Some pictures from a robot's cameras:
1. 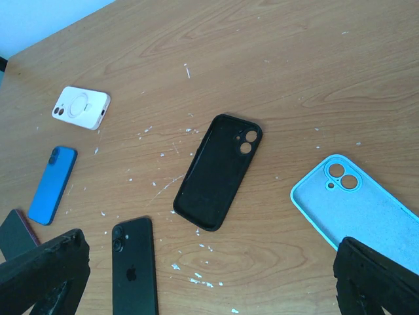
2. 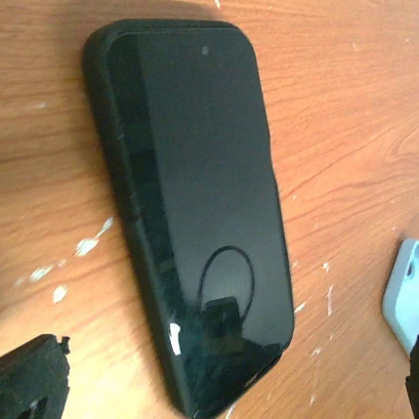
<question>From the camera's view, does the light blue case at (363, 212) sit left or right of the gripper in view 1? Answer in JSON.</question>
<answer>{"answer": "right"}</answer>
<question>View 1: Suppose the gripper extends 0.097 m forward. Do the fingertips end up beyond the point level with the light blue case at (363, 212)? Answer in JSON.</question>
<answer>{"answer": false}</answer>
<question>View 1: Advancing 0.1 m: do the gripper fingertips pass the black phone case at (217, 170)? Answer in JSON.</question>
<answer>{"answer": false}</answer>
